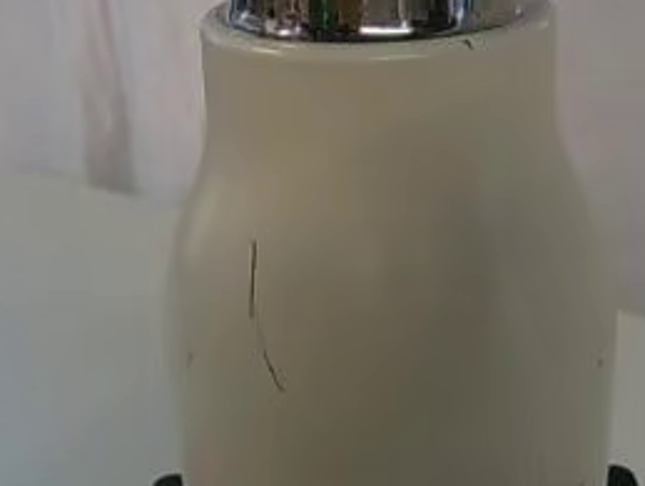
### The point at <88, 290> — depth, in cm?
Depth: 59.8 cm.

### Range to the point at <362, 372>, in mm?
Looks like 121 mm.

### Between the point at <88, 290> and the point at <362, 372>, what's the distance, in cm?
49.9 cm or so.

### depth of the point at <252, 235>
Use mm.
I'd estimate 121 mm.

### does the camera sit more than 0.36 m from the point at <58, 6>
Yes

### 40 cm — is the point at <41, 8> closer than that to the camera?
No

